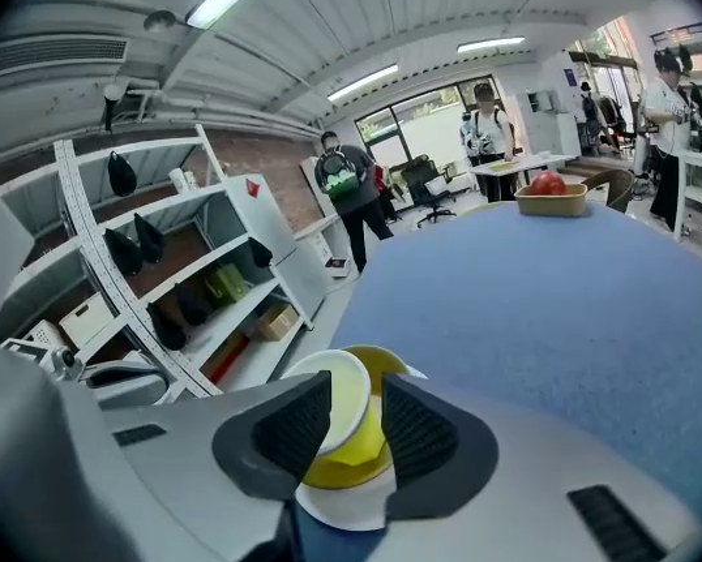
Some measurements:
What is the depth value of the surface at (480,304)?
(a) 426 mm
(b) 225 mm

b

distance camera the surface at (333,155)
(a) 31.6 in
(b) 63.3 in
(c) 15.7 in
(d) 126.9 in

b

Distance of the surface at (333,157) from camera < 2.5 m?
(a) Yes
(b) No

a

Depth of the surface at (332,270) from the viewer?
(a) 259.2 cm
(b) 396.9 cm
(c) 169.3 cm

a

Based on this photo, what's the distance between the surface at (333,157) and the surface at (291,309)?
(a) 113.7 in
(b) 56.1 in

b

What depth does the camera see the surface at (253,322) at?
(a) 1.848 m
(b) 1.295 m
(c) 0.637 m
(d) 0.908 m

a

